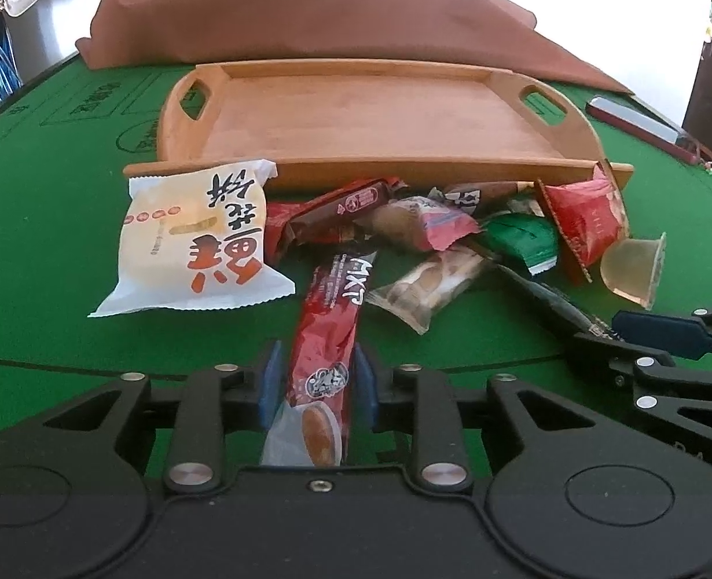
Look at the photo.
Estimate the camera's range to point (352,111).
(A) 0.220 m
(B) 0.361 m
(B) 0.361 m
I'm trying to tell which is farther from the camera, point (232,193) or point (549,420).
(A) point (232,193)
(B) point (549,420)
(A) point (232,193)
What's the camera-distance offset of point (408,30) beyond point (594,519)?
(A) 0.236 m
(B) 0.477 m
(B) 0.477 m
